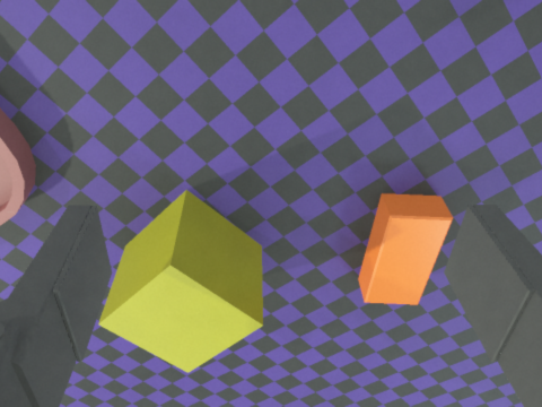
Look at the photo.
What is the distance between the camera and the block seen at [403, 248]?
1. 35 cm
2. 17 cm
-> 2.
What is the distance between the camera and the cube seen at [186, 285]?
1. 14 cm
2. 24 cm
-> 1.
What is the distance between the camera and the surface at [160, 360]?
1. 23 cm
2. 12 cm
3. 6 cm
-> 1.
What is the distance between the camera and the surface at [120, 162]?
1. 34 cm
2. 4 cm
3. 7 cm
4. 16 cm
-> 4.
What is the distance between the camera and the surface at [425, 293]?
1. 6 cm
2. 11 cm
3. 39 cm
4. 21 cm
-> 4.
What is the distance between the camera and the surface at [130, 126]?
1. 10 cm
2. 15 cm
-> 2.
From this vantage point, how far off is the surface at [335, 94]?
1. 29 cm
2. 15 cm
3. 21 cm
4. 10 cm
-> 2.
